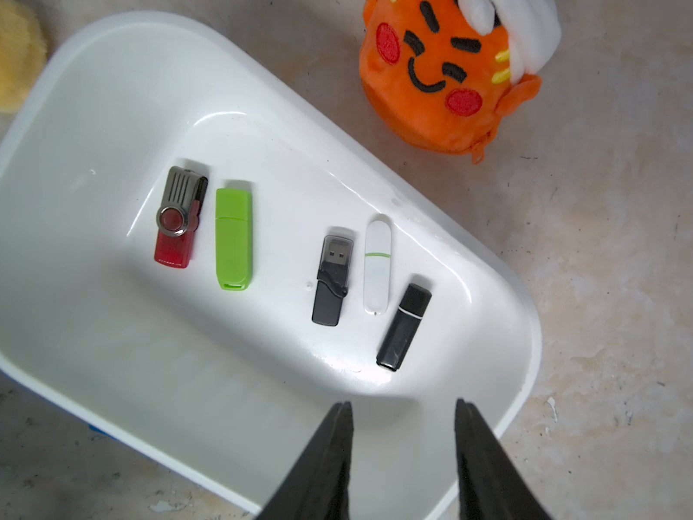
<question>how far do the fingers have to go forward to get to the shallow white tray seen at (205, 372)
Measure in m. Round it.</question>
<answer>Estimated 0.07 m.</answer>
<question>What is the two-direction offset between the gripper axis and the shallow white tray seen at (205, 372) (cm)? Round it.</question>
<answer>You'd move 12 cm to the left and 5 cm down.</answer>
